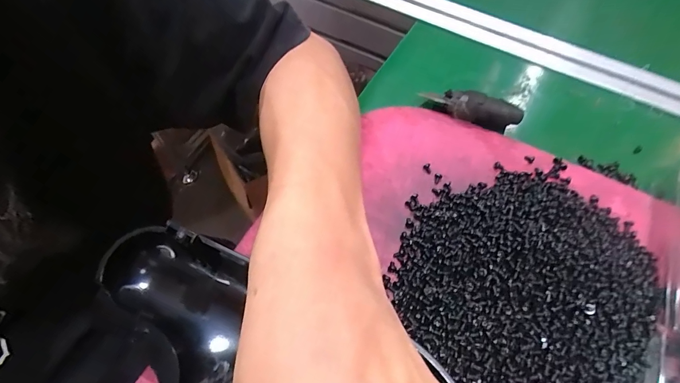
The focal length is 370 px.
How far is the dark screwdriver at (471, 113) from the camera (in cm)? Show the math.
Edges: (419, 92), (517, 125)
Actual span parallel to the image plane ≈ 7.5 cm
Span in the image = √((517 - 419)² + (125 - 92)²) = 103 px
Depth = focal length · actual span / span in the image = 370 · 7.5 / 103 = 26.9 cm
